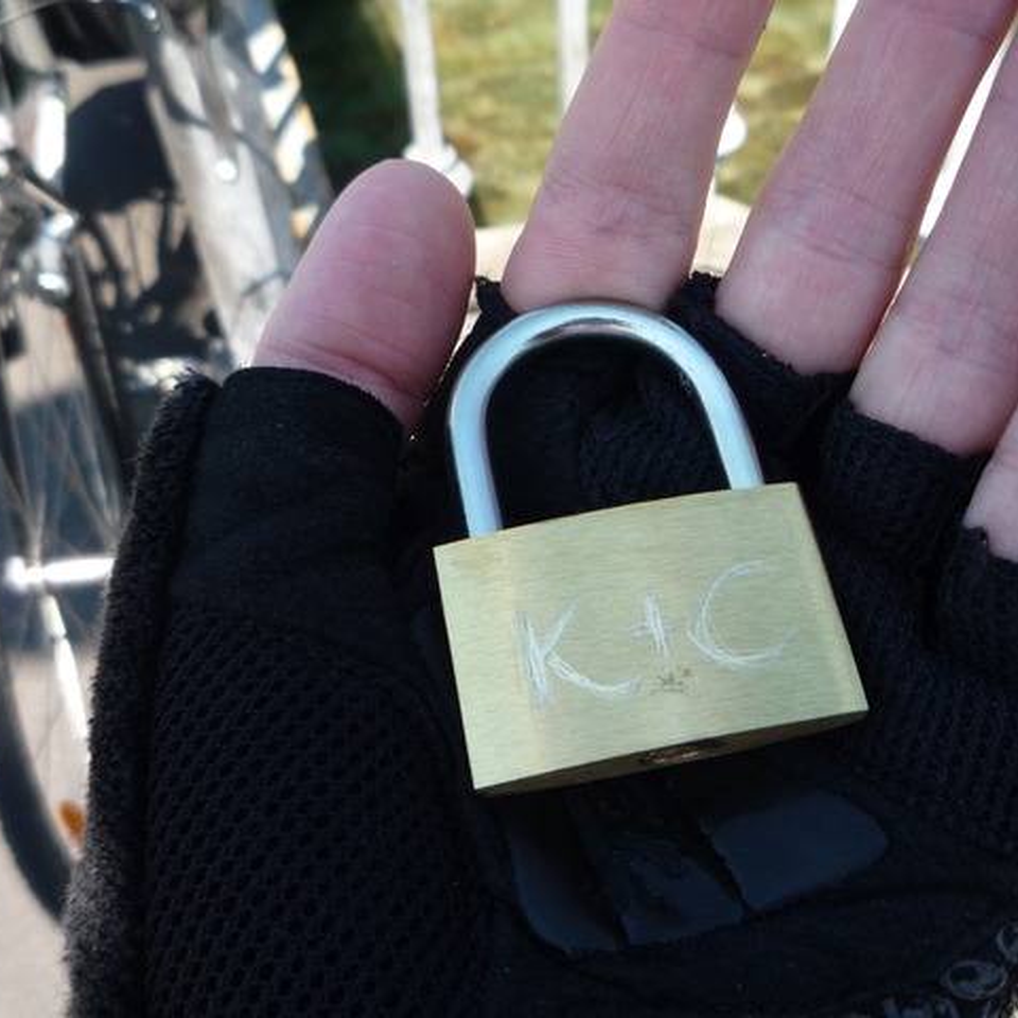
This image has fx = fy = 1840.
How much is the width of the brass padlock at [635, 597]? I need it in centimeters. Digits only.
4.0
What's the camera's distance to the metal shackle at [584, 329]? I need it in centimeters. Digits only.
20.4
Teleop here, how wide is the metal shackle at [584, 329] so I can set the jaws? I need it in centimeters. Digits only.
3.0
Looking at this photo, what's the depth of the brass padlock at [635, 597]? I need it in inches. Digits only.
7.3
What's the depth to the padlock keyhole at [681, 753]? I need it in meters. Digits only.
0.184
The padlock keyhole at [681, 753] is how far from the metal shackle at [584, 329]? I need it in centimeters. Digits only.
5.0
